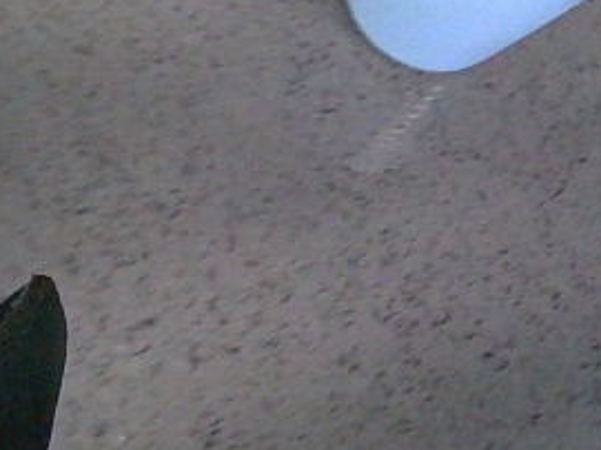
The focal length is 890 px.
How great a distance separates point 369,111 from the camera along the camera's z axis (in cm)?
27.0

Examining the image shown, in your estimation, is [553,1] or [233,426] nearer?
[553,1]

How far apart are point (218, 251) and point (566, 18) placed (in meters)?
0.14

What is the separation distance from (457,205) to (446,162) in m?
0.01

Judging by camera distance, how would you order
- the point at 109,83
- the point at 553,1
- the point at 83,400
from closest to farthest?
1. the point at 553,1
2. the point at 83,400
3. the point at 109,83

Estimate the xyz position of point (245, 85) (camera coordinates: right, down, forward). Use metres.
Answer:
(-0.017, -0.042, 0.265)

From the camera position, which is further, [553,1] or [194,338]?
[194,338]

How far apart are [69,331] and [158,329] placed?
23 millimetres

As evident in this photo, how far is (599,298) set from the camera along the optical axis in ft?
0.88

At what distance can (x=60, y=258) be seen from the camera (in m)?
0.24

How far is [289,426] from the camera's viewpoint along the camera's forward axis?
244 mm

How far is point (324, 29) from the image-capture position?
0.27 metres

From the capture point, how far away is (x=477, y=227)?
26.8 centimetres

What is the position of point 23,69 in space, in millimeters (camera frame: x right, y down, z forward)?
(-79, -45, 253)

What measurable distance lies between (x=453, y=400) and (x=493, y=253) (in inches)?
1.76

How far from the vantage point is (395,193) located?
0.27 metres

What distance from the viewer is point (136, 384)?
0.787 ft

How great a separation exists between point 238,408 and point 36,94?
105mm

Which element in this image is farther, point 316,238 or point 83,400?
point 316,238

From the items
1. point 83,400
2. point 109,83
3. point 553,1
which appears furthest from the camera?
point 109,83

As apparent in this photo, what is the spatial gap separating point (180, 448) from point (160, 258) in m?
0.05

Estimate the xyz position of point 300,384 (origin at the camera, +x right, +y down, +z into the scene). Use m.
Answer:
(0.000, 0.043, 0.248)

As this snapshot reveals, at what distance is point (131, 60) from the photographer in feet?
0.85
